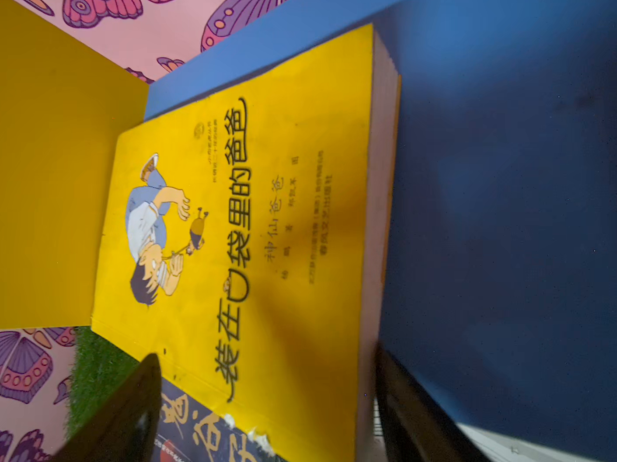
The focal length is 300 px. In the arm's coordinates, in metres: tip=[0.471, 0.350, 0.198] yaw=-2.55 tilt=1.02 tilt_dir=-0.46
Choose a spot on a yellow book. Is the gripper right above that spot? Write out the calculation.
Yellow book: at (239, 284)
Where the gripper would land: (279, 367)
Gap right in the image ≈ -0.018 m
Gap up in the image ≈ 0.028 m
Image right, in the arm's axes = (cos(yaw), sin(yaw)) = (cos(-2.55), sin(-2.55)) = (-0.830, -0.558)
Image up, in the arm's axes = (-sin(yaw), cos(yaw)) = (0.558, -0.830)
Move = gap right × image right + gap up × image up = -0.018 × (-0.830, -0.558) + 0.028 × (0.558, -0.830) = (0.031, -0.013) m
New position = tip + move = (0.471, 0.350) + (0.031, -0.013) = (0.502, 0.337) m
Length of the move = √(0.031² + (-0.013)²) = 0.034 m
Lined up (within 0.02 m)? 0.034 ≥ 0.02, so no
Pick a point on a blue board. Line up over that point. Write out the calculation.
Blue board: at (536, 322)
Where the gripper would land: (279, 367)
Gap right in the image ≈ 0.072 m
Gap up in the image ≈ 0.013 m
Image right, in the arm's axes = (cos(yaw), sin(yaw)) = (cos(-2.55), sin(-2.55)) = (-0.830, -0.558)
Image up, in the arm's axes = (-sin(yaw), cos(yaw)) = (0.558, -0.830)
Move = gap right × image right + gap up × image up = 0.072 × (-0.830, -0.558) + 0.013 × (0.558, -0.830) = (-0.053, -0.051) m
New position = tip + move = (0.471, 0.350) + (-0.053, -0.051) = (0.418, 0.299) m
Length of the move = √((-0.053)² + (-0.051)²) = 0.074 m
Lined up already (within 0.02 m)? 0.074 ≥ 0.02, so no
